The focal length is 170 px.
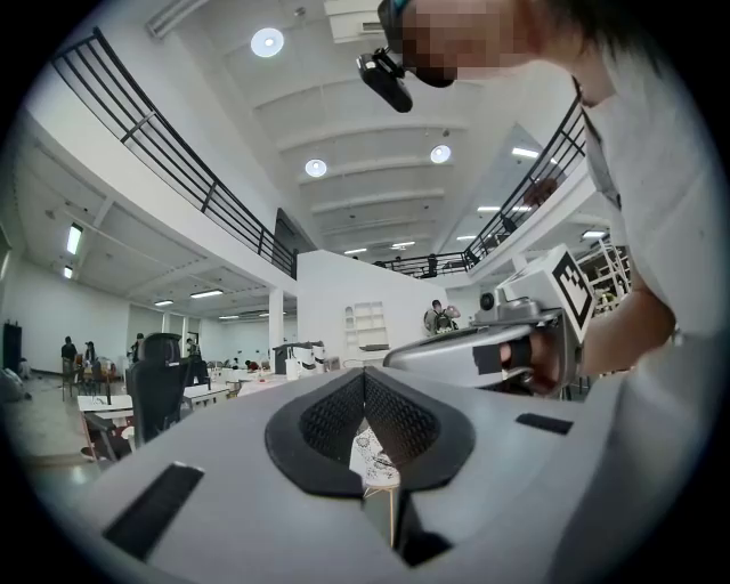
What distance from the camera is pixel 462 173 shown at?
4549 mm

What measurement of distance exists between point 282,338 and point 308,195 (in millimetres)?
4618

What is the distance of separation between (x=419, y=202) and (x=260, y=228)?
547.6 centimetres

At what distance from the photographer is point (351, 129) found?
11.305 ft

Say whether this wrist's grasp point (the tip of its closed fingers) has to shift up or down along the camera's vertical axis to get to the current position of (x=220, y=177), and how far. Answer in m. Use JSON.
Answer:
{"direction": "up", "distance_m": 2.052}

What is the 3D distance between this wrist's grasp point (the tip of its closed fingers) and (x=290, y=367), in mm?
2086

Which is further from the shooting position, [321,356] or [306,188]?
[306,188]

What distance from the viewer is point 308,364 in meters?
2.735

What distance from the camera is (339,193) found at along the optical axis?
5363 millimetres

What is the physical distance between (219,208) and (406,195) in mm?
5579

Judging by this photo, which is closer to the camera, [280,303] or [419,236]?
[280,303]

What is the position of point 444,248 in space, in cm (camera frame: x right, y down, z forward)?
(386.9, -193.5, 754.0)

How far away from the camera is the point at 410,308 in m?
3.962

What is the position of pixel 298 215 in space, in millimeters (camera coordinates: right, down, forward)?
(-2084, -2425, 5183)

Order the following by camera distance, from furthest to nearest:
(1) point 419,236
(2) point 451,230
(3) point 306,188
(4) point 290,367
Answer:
(1) point 419,236 → (2) point 451,230 → (3) point 306,188 → (4) point 290,367

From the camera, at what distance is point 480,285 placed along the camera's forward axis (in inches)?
221.17

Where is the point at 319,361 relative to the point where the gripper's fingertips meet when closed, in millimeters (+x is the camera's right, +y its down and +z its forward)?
(-868, 1419, 3194)

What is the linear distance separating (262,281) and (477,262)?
6442 mm

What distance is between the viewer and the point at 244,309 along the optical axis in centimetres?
508.3

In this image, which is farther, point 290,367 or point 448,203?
point 448,203

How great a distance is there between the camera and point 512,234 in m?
3.200

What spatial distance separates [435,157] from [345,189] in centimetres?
299.1

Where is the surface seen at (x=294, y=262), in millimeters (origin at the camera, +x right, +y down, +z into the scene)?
(-1972, -768, 4825)

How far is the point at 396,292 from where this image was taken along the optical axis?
4118 mm

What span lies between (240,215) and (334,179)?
10.814 feet

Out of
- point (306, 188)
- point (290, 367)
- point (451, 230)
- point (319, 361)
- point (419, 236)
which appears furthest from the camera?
point (419, 236)

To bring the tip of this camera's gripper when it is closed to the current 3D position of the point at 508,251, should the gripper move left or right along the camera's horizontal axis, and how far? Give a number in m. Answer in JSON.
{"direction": "right", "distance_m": 3.694}
